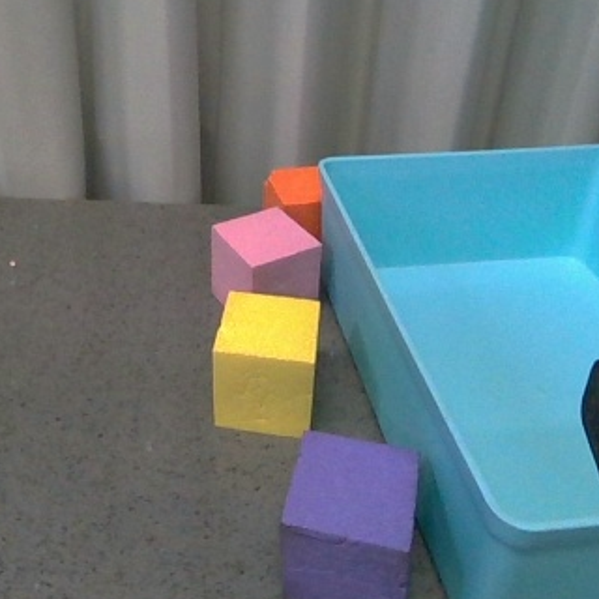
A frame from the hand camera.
Input: TCP to the block at [352, 495], side/vertical/depth components (inches)?
Output: right: 2.4 in / down: 8.5 in / forward: 6.2 in
